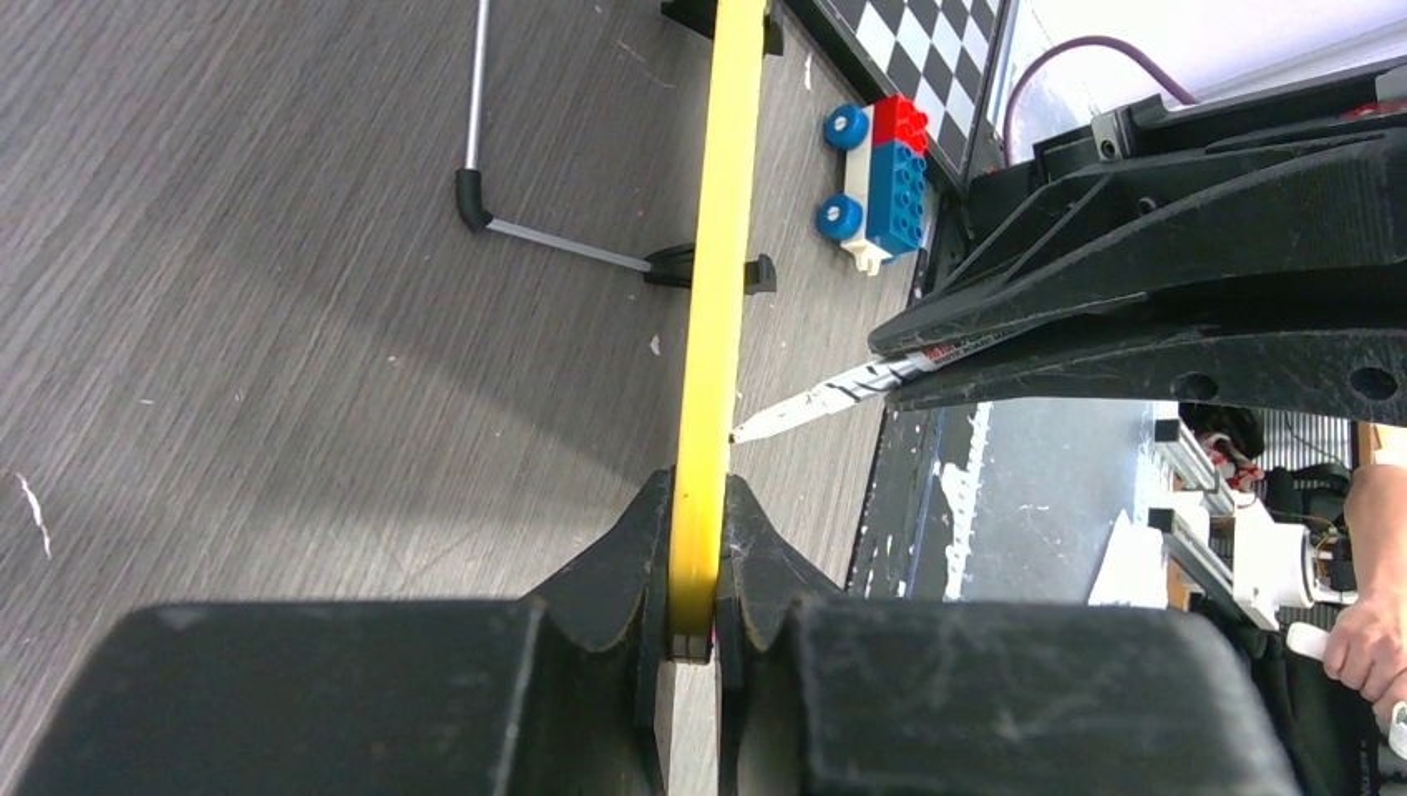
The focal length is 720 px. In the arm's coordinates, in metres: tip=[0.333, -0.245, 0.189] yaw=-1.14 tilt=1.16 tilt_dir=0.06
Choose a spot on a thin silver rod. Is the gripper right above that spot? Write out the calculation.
Thin silver rod: pixel (500, 224)
Going straight down, the gripper lands at: (415, 500)
Gap right in the picture ≈ 0.026 m
Gap up in the picture ≈ 0.118 m
Picture right, in the arm's axes = (cos(yaw), sin(yaw)) = (cos(-1.14), sin(-1.14)) = (0.418, -0.909)
Picture up, in the arm's axes = (-sin(yaw), cos(yaw)) = (0.909, 0.418)
Move = gap right · picture right + gap up · picture up = 0.026 · (0.418, -0.909) + 0.118 · (0.909, 0.418) = (0.118, 0.026) m
Goal = tip + move = (0.333, -0.245) + (0.118, 0.026) = (0.451, -0.219) m
Distance to move = √(0.118² + 0.026²) = 0.121 m
Lined up (within 0.02 m)? 0.121 ≥ 0.02, so no
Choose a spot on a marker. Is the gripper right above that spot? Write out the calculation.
Marker: pixel (891, 372)
Going straight down, the gripper lands at: (415, 500)
Gap right in the picture ≈ 0.081 m
Gap up in the picture ≈ 0.037 m
Picture right, in the arm's axes = (cos(yaw), sin(yaw)) = (cos(-1.14), sin(-1.14)) = (0.418, -0.909)
Picture up, in the arm's axes = (-sin(yaw), cos(yaw)) = (0.909, 0.418)
Move = gap right · picture right + gap up · picture up = 0.081 · (0.418, -0.909) + 0.037 · (0.909, 0.418) = (0.067, -0.058) m
Goal = tip + move = (0.333, -0.245) + (0.067, -0.058) = (0.400, -0.303) m
Distance to move = √(0.067² + (-0.058)²) = 0.089 m
Lined up (within 0.02 m)? 0.089 ≥ 0.02, so no
